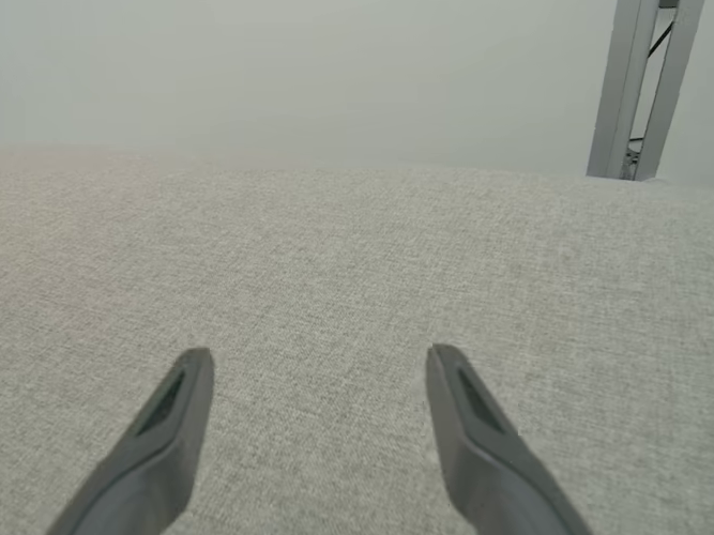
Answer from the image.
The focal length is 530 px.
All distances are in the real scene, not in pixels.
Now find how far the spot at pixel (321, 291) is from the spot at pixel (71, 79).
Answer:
Roughly 754 mm
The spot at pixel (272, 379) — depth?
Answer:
Roughly 167 mm
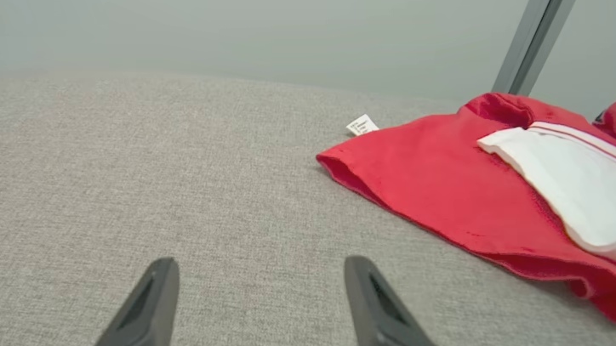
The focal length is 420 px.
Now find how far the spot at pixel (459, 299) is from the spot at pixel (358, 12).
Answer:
Roughly 550 mm
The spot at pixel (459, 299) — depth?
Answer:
Roughly 189 mm
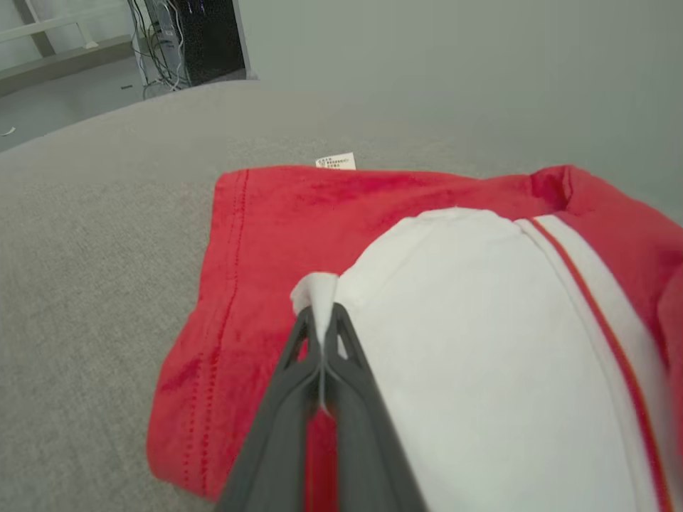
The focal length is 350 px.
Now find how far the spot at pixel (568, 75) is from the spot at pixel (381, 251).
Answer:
Roughly 465 mm
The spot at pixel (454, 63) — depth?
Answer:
Roughly 553 mm
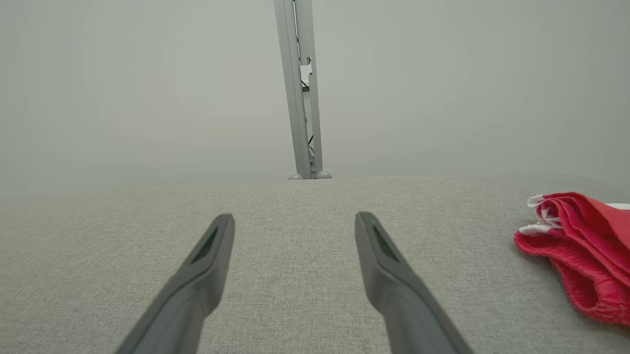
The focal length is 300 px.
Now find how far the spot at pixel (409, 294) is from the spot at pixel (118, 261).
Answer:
Roughly 315 mm
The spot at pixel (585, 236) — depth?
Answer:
Roughly 226 mm
